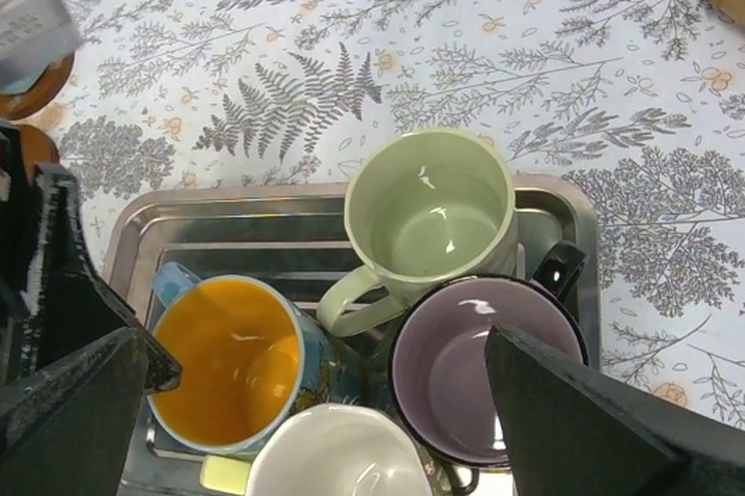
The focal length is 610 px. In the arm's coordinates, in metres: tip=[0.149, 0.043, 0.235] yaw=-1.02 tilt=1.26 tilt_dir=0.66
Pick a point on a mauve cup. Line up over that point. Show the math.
Mauve cup: pixel (441, 394)
Going straight down, the gripper lands at: (425, 415)
Gap right in the image ≈ 0.006 m
Gap up in the image ≈ 0.012 m
Image right, in the arm's axes = (cos(yaw), sin(yaw)) = (cos(-1.02), sin(-1.02)) = (0.523, -0.852)
Image up, in the arm's axes = (-sin(yaw), cos(yaw)) = (0.852, 0.523)
Move = gap right × image right + gap up × image up = 0.006 × (0.523, -0.852) + 0.012 × (0.852, 0.523) = (0.013, 0.001) m
Target = tip + move = (0.149, 0.043) + (0.013, 0.001) = (0.162, 0.044) m
Distance to move = √(0.013² + 0.001²) = 0.013 m
Lined up already (within 0.02 m)? 0.013 < 0.02, so yes
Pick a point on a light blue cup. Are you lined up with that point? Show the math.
Light blue cup: pixel (227, 310)
Going straight down, the gripper lands at: (425, 415)
Gap right in the image ≈ -0.099 m
Gap up in the image ≈ 0.058 m
Image right, in the arm's axes = (cos(yaw), sin(yaw)) = (cos(-1.02), sin(-1.02)) = (0.523, -0.852)
Image up, in the arm's axes = (-sin(yaw), cos(yaw)) = (0.852, 0.523)
Move = gap right × image right + gap up × image up = -0.099 × (0.523, -0.852) + 0.058 × (0.852, 0.523) = (-0.002, 0.115) m
Target = tip + move = (0.149, 0.043) + (-0.002, 0.115) = (0.147, 0.158) m
Distance to move = √((-0.002)² + 0.115²) = 0.115 m
Lined up (within 0.02 m)? 0.115 ≥ 0.02, so no
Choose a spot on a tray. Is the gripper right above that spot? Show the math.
Tray: pixel (265, 233)
Going straight down, the gripper lands at: (425, 415)
Gap right in the image ≈ -0.121 m
Gap up in the image ≈ 0.145 m
Image right, in the arm's axes = (cos(yaw), sin(yaw)) = (cos(-1.02), sin(-1.02)) = (0.523, -0.852)
Image up, in the arm's axes = (-sin(yaw), cos(yaw)) = (0.852, 0.523)
Move = gap right × image right + gap up × image up = -0.121 × (0.523, -0.852) + 0.145 × (0.852, 0.523) = (0.060, 0.179) m
Target = tip + move = (0.149, 0.043) + (0.060, 0.179) = (0.209, 0.222) m
Distance to move = √(0.060² + 0.179²) = 0.189 m
Lined up (within 0.02 m)? 0.189 ≥ 0.02, so no
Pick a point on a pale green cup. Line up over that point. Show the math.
Pale green cup: pixel (429, 196)
Going straight down, the gripper lands at: (425, 415)
Gap right in the image ≈ 0.001 m
Gap up in the image ≈ 0.141 m
Image right, in the arm's axes = (cos(yaw), sin(yaw)) = (cos(-1.02), sin(-1.02)) = (0.523, -0.852)
Image up, in the arm's axes = (-sin(yaw), cos(yaw)) = (0.852, 0.523)
Move = gap right × image right + gap up × image up = 0.001 × (0.523, -0.852) + 0.141 × (0.852, 0.523) = (0.121, 0.073) m
Target = tip + move = (0.149, 0.043) + (0.121, 0.073) = (0.270, 0.116) m
Distance to move = √(0.121² + 0.073²) = 0.141 m
Lined up already (within 0.02 m)? 0.141 ≥ 0.02, so no
